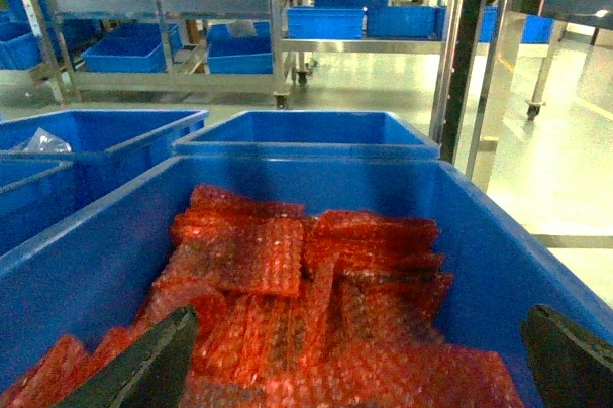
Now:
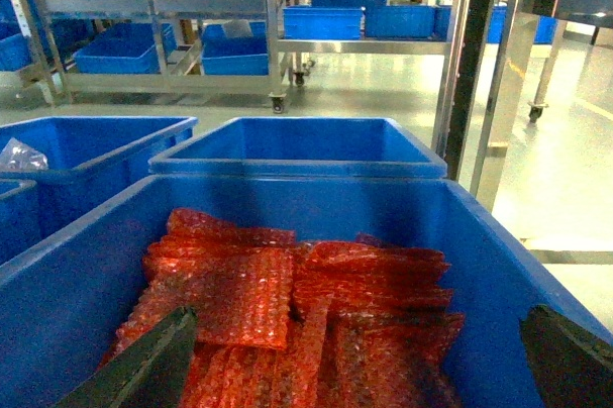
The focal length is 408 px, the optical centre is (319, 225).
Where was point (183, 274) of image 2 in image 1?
[206, 239]
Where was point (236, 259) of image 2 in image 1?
[253, 227]
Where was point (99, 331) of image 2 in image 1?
[137, 283]
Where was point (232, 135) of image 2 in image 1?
[242, 126]
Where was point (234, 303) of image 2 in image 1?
[253, 261]
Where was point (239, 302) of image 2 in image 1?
[257, 260]
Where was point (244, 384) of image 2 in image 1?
[264, 323]
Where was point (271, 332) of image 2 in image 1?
[286, 282]
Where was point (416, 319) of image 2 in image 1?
[411, 278]
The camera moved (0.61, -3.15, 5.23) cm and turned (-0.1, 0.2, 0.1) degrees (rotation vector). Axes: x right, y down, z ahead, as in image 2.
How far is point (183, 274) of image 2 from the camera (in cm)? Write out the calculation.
In image 1: (206, 239)
Lens distortion: small
With the camera's turn undone = (206, 239) rotated by (0.1, -0.2, -0.1) degrees = (204, 238)
Disparity in y = 238 - 274 = -36 px
Pixels from centre = 238 - 225 = 13 px
Depth = (focal length × move down - pixels from centre × move ahead) / disparity = (408 × (-3.15) - 13 × 5.23) / (-36) = (-1285.2 - 67.99) / (-36) = -1353.19 / (-36) = 37.6 cm
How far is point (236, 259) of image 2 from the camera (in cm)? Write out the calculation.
In image 1: (253, 227)
Lens distortion: small
With the camera's turn undone = (253, 227) rotated by (0.1, -0.2, -0.1) degrees = (252, 226)
Disparity in y = 226 - 259 = -33 px
Pixels from centre = 226 - 225 = 1 px
Depth = (focal length × move down - pixels from centre × move ahead) / disparity = (408 × (-3.15) - 1 × 5.23) / (-33) = (-1285.2 - 5.23) / (-33) = -1290.43 / (-33) = 39.1 cm
